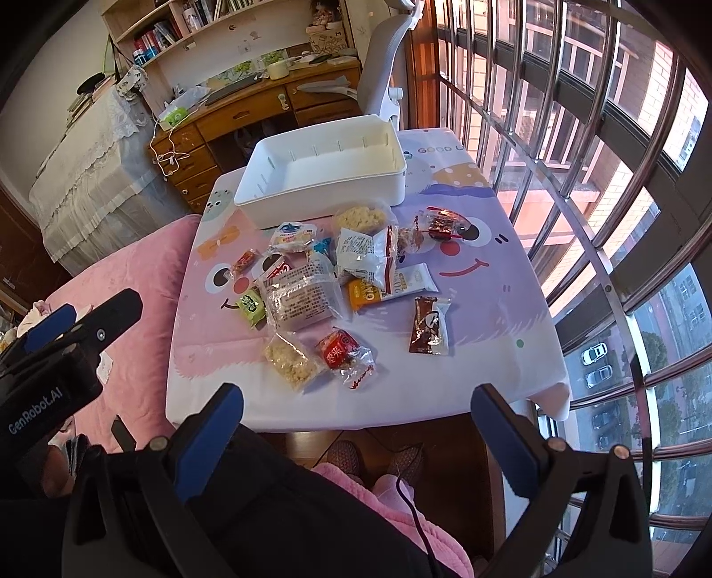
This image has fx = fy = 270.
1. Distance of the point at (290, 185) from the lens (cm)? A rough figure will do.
Its depth is about 56cm.
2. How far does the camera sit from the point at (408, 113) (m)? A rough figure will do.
0.92m.
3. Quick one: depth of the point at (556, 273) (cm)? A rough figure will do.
The camera is 44cm from the point at (556, 273).
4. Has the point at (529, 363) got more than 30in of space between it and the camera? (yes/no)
No.
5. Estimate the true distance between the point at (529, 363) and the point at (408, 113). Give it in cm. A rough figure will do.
Roughly 107cm.
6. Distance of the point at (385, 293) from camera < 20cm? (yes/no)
No.
